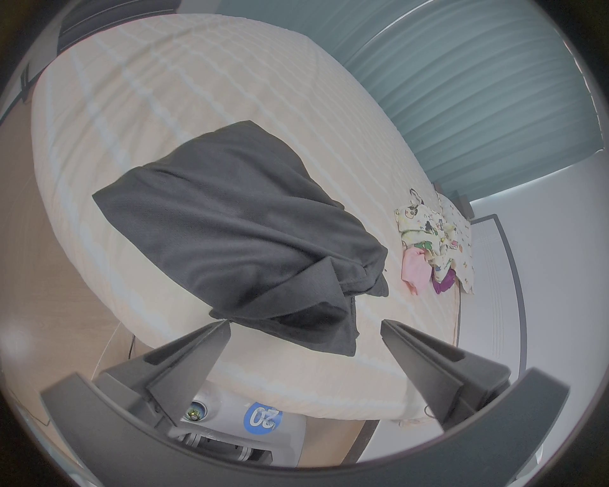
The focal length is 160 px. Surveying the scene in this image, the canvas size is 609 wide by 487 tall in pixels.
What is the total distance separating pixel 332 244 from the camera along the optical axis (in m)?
0.216

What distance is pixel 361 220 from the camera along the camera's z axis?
305mm

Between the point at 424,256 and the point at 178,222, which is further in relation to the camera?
the point at 424,256

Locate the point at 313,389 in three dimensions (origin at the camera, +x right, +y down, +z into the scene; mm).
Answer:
(13, 188, 168)

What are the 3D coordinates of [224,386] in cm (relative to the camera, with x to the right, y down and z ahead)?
(-7.7, 14.1, 12.1)

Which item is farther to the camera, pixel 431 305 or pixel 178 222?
pixel 431 305

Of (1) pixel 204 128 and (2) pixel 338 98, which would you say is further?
(2) pixel 338 98

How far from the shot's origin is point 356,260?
0.780ft

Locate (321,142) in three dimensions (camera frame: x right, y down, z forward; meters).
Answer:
(0.036, -0.201, 0.296)

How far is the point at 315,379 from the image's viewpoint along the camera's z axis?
0.567ft

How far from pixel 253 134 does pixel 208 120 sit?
0.070 metres

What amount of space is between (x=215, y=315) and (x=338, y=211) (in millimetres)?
192

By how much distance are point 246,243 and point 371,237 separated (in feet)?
0.660

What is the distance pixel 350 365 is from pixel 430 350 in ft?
0.702

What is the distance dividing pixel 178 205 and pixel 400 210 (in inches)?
19.40

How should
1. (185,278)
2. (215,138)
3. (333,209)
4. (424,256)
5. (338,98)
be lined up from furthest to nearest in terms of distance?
1. (338,98)
2. (424,256)
3. (333,209)
4. (215,138)
5. (185,278)

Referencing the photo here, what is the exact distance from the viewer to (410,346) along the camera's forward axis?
0.191 feet

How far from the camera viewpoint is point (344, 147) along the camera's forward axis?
0.346 metres

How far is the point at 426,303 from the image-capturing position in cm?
43.7

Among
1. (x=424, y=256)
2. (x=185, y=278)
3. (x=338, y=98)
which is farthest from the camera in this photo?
(x=338, y=98)

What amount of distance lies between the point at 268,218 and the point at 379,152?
1.667 feet

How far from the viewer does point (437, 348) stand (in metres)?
0.048

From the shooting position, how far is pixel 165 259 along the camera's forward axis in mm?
116
